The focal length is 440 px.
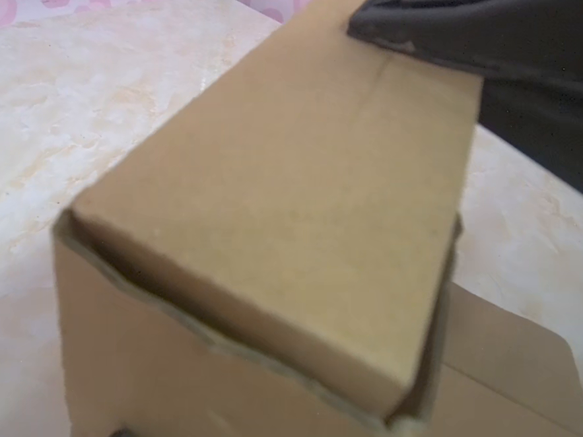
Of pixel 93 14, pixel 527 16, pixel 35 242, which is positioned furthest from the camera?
pixel 93 14

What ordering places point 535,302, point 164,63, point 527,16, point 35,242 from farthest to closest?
1. point 164,63
2. point 535,302
3. point 35,242
4. point 527,16

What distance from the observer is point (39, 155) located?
0.962 feet

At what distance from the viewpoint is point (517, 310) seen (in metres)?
0.312

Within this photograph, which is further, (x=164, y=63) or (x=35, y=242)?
(x=164, y=63)

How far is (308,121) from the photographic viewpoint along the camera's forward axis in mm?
81

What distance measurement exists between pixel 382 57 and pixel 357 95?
18mm

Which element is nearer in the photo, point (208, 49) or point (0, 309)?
point (0, 309)

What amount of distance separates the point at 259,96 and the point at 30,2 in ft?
1.688

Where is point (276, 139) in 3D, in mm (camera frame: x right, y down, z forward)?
(-3, -13, 75)

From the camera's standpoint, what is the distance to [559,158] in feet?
0.285

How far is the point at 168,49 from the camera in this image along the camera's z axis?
460mm

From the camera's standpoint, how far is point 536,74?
80 millimetres

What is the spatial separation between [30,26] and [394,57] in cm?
46.3

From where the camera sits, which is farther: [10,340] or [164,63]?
[164,63]

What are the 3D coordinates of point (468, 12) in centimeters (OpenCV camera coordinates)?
(3.2, -3.5, 8.6)

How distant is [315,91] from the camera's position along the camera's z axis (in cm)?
9.0

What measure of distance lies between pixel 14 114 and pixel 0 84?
0.047 metres

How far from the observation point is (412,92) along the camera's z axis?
91 mm

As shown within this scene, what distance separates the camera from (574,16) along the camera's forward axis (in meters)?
0.071

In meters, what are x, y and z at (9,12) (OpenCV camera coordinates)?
(-0.312, -0.213, 0.443)

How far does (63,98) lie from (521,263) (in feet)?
1.236

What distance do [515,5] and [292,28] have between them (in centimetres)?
5.3
